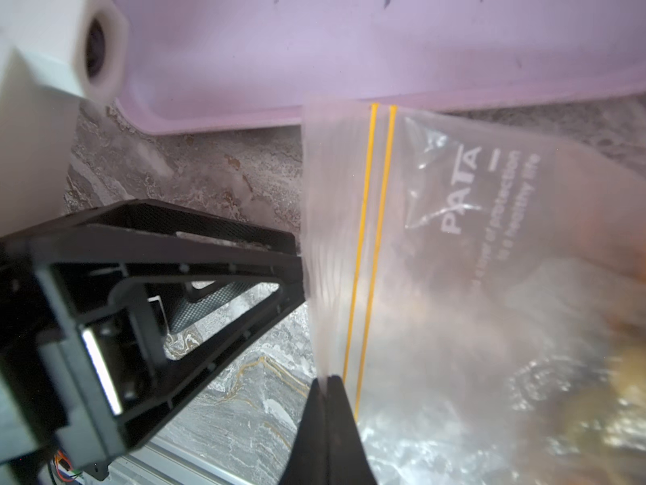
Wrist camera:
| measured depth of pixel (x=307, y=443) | 6.8 centimetres |
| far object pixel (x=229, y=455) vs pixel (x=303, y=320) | pixel (x=229, y=455) |
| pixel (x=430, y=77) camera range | 11.2 centimetres |
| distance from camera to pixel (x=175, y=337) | 21.2 centimetres |
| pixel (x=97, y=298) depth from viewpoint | 7.8 centimetres |
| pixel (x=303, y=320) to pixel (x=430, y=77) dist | 13.3 centimetres |
